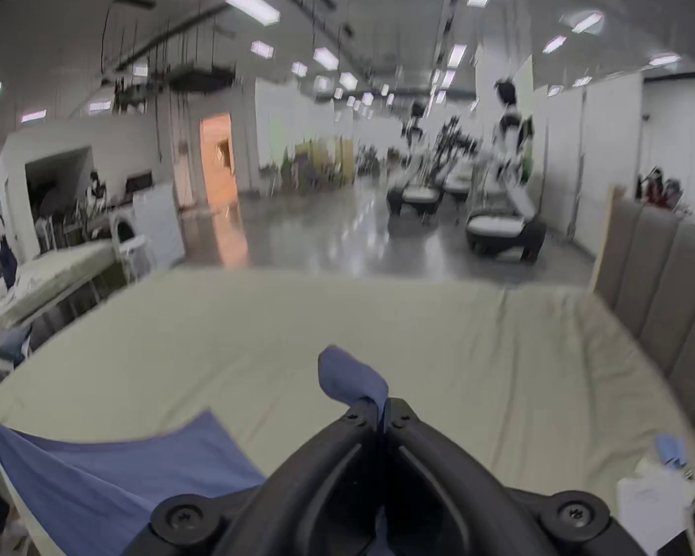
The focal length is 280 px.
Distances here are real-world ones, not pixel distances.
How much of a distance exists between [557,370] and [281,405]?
1.902 feet

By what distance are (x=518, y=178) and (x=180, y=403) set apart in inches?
102.24

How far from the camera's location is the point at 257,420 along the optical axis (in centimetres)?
45.4

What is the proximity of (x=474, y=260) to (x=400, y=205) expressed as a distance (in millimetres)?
1677

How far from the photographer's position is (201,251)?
3.386m

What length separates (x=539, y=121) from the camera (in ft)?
10.012

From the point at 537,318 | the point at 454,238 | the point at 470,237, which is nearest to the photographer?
the point at 537,318

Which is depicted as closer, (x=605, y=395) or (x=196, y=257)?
(x=605, y=395)

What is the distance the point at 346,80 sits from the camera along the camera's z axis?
274.28 inches

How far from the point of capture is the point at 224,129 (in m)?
6.616

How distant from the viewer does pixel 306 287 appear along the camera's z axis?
3.083 ft

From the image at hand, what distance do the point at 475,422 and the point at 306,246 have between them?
9.390ft

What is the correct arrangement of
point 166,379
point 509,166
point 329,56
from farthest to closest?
point 329,56
point 509,166
point 166,379

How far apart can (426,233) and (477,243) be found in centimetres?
91.5

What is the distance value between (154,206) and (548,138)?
16.047ft

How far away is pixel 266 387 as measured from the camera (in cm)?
53.0

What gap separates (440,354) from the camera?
0.582 metres

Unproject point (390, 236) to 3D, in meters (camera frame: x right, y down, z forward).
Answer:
(0.492, -0.484, 3.163)

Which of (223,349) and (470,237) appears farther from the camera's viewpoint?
(470,237)

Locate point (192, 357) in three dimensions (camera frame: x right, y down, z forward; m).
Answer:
(-0.394, 0.195, 0.625)

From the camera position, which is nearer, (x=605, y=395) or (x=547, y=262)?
(x=605, y=395)

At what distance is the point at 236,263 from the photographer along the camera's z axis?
2.814 m

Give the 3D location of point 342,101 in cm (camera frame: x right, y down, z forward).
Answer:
(-26.0, -518.2, 721.6)
